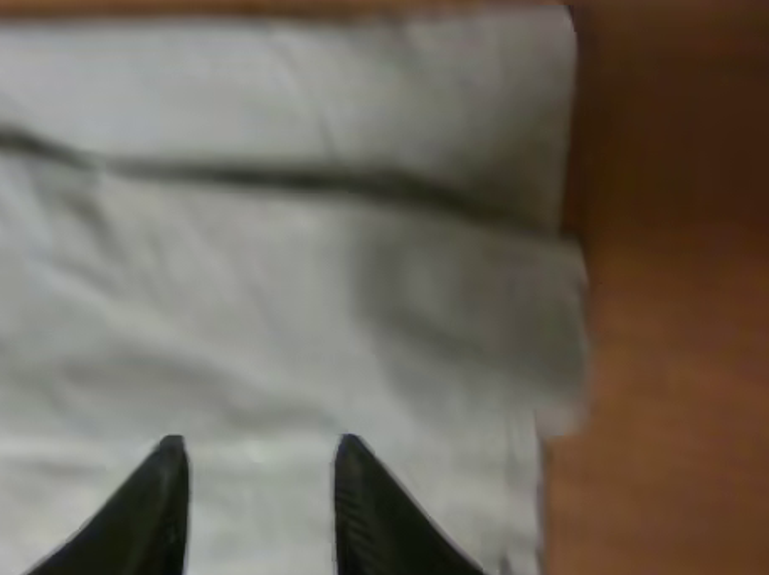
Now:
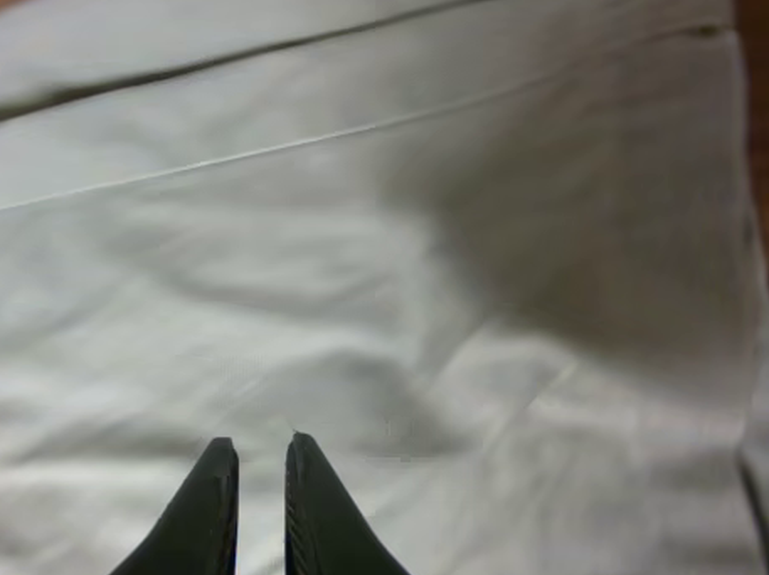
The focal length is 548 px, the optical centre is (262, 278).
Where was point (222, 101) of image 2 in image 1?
[332, 253]
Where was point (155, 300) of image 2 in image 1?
[201, 406]
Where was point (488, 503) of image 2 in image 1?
out of view
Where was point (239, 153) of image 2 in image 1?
[335, 305]
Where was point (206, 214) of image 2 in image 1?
[283, 346]
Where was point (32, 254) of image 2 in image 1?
[69, 317]
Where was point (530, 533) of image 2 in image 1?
out of view
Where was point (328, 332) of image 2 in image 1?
hidden
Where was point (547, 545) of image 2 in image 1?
out of view
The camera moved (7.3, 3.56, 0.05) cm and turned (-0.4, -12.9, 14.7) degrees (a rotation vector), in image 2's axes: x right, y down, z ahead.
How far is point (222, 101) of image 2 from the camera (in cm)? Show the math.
Match in image 1: (332, 253)
Lens distortion: small
With the camera's turn undone = (332, 253) rotated by (0.4, 12.9, -14.7) degrees = (452, 213)
Shift in x = 452 - 222 = 230 px
Pixels from centre = 452 - 262 = 190 px
Depth = (focal length · move right - pixels from centre · move ahead) / shift = (548 · 7.3 - 190 · 0.05) / 230 = (4000.4 - 9.5) / 230 = 3990.9 / 230 = 17.4 cm
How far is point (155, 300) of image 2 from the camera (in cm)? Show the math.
Match in image 1: (201, 406)
Lens distortion: small
With the camera's turn undone = (201, 406) rotated by (0.4, 12.9, -14.7) degrees = (358, 398)
Shift in x = 358 - 155 = 203 px
Pixels from centre = 358 - 262 = 96 px
Depth = (focal length · move right - pixels from centre · move ahead) / shift = (548 · 7.3 - 96 · 0.05) / 203 = (4000.4 - 4.8) / 203 = 3995.6 / 203 = 19.7 cm
